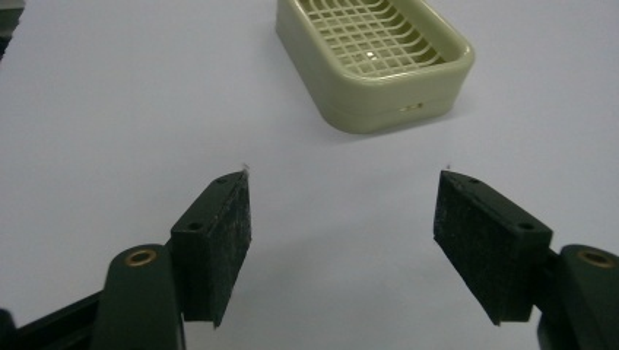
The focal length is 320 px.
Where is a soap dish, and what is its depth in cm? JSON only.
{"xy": [383, 59], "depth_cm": 18.3}
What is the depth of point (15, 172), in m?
0.143
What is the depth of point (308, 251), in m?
0.132
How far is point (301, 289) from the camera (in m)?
0.122
